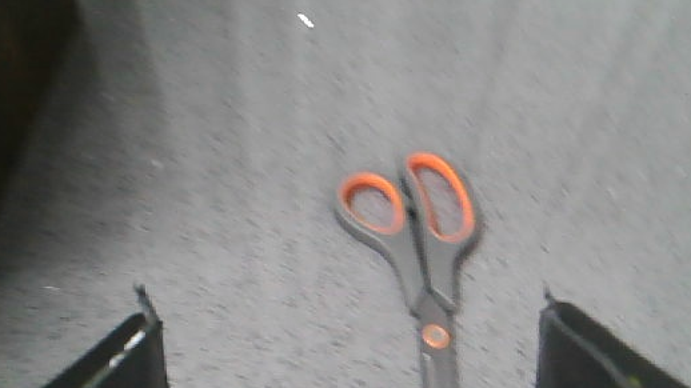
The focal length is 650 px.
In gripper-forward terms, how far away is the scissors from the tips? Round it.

Around 8 inches.

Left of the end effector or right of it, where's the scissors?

Right.

